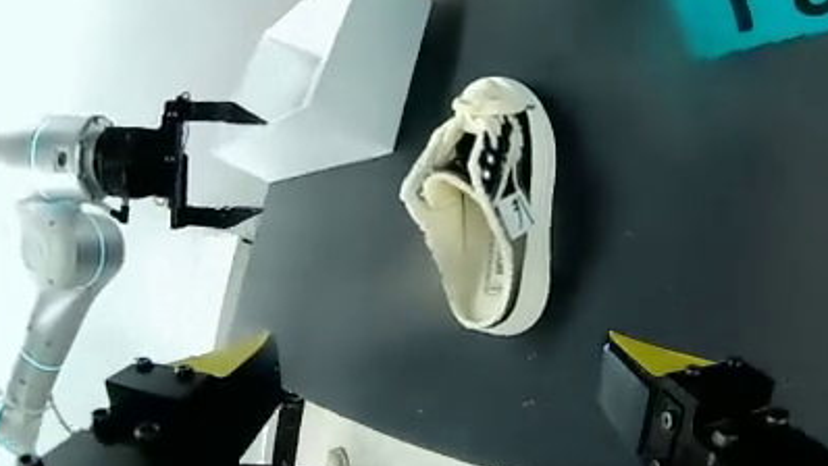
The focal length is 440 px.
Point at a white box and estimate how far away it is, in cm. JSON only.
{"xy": [338, 69], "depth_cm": 53.2}
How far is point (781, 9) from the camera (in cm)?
25.2
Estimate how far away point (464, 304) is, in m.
0.368
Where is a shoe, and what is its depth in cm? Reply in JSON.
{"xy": [492, 204], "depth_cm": 33.4}
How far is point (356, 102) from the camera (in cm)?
55.2
